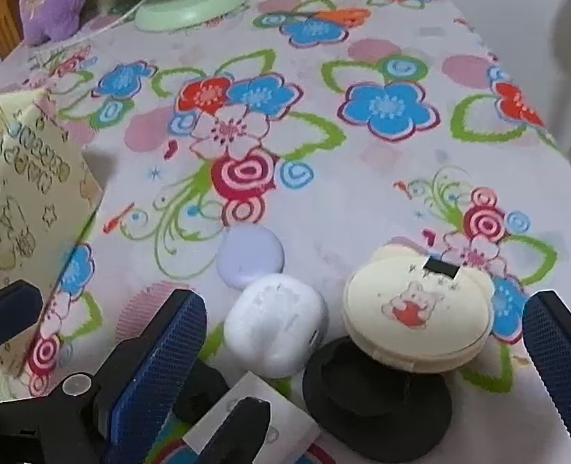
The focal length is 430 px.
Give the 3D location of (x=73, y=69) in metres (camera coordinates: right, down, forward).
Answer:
(-0.281, -0.193, 0.474)

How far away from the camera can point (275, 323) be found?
0.201 m

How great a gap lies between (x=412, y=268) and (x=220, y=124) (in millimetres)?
201

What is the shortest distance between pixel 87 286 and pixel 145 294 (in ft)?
0.146

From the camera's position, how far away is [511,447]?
0.519ft

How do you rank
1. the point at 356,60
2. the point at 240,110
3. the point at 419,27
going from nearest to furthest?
1. the point at 240,110
2. the point at 356,60
3. the point at 419,27

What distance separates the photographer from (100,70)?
456mm

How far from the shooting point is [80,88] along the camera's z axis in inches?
16.96

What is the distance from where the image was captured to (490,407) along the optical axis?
0.173m

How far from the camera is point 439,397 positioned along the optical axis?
0.177 meters

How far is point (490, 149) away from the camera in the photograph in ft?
0.913

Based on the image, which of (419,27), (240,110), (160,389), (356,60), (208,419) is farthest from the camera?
(419,27)

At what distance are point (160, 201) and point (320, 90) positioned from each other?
0.547ft

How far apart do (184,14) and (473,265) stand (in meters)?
0.465

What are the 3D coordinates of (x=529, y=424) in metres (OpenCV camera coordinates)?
(0.108, 0.095, 0.162)

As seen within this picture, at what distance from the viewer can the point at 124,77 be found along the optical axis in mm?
428

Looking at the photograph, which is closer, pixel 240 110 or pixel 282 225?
pixel 282 225

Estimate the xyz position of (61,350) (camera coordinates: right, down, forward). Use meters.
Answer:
(-0.137, 0.074, 0.228)

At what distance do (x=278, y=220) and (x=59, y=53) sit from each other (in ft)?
1.593

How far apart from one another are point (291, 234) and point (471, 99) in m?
0.196

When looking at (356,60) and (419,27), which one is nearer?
(356,60)

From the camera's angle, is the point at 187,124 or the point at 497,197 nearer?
the point at 497,197

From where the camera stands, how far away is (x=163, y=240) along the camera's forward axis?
0.272 meters
